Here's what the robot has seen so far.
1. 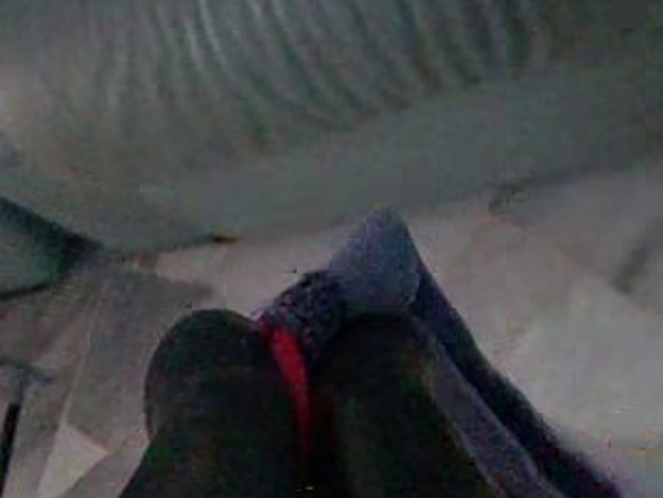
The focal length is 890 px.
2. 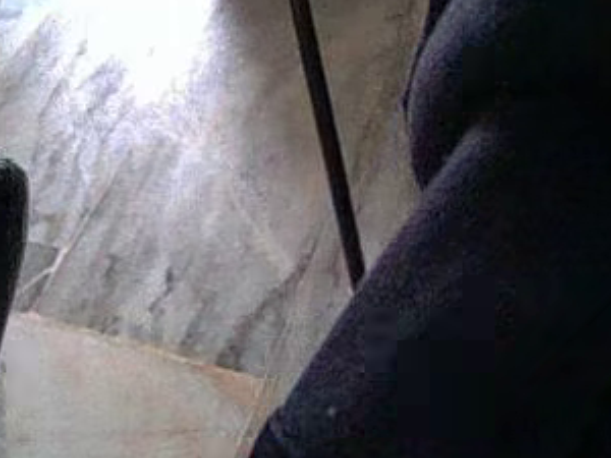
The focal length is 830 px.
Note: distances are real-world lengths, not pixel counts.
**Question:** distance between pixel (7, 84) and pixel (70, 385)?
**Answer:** 18.6 inches.

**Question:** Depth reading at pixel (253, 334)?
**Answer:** 31.2 inches.

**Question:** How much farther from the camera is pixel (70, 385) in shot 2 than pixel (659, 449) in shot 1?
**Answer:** 4.7 inches.

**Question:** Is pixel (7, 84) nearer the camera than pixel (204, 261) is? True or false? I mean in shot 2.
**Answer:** False.

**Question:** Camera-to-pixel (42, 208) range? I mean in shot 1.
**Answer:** 34.2 inches.

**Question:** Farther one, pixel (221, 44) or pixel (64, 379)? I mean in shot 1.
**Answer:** Pixel (64, 379).

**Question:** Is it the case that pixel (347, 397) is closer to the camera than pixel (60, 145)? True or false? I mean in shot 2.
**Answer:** True.

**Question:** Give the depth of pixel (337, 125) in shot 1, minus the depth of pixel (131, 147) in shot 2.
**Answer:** -13.1 inches.

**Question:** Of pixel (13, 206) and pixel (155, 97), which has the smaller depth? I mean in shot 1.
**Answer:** Pixel (155, 97).

